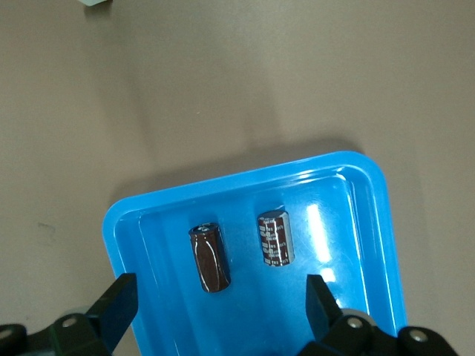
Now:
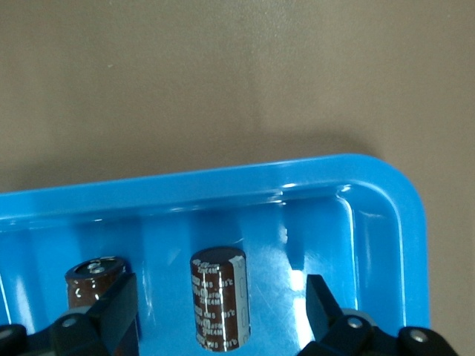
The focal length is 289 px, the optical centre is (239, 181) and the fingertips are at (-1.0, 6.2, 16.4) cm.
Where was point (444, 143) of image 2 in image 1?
[399, 136]
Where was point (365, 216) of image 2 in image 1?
[353, 184]
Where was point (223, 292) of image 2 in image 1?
[278, 233]
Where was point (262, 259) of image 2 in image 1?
[296, 216]
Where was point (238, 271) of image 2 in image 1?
[285, 221]
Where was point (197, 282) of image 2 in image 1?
[263, 229]
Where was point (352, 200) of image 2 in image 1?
[345, 175]
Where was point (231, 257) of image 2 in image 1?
[281, 214]
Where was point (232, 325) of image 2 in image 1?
[284, 251]
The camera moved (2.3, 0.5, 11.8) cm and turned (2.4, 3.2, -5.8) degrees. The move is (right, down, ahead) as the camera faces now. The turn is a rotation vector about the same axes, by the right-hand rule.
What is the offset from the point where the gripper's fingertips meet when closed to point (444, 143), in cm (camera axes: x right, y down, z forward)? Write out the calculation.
In image 1: (399, 136)
Lens distortion: small
Corrected for the turn = (399, 136) rotated by (-2.4, -3.2, 5.8) degrees = (381, 164)
Shift in x = 381 - 444 = -63 px
Pixels from centre = 381 - 239 = 142 px
Depth = (focal length × move right - pixels from centre × move ahead) / shift = (289 × 2.3 - 142 × 11.8) / (-63) = (664.7 - 1675.6) / (-63) = -1010.9 / (-63) = 16.0 cm
Right of the camera = (x - centre x) × depth / focal length = (444 - 239) × 16.0 / 289 = 11.3 cm
Down from the camera = (y - centre y) × depth / focal length = (143 - 181) × 16.0 / 289 = -2.1 cm
Offset = (right, down, depth) - fingertips = (11.3, -2.1, 16.0) - (-1.0, 6.2, 16.4) = (12.3, -8.3, -0.4) cm
Is that point where the fingertips would close? no
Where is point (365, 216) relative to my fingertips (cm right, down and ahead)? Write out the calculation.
In image 1: (353, 184)
Lens distortion: small
Corrected for the turn = (353, 184) rotated by (-2.4, -3.2, 5.8) degrees = (334, 206)
Shift in x = 334 - 365 = -31 px
Pixels from centre = 334 - 239 = 95 px
Depth = (focal length × move right - pixels from centre × move ahead) / shift = (289 × 2.3 - 95 × 11.8) / (-31) = (664.7 - 1121) / (-31) = -456.3 / (-31) = 14.7 cm
Right of the camera = (x - centre x) × depth / focal length = (365 - 239) × 14.7 / 289 = 6.4 cm
Down from the camera = (y - centre y) × depth / focal length = (216 - 181) × 14.7 / 289 = 1.8 cm
Offset = (right, down, depth) - fingertips = (6.4, 1.8, 14.7) - (-1.0, 6.2, 16.4) = (7.4, -4.4, -1.7) cm
Is that point where the fingertips would close? no
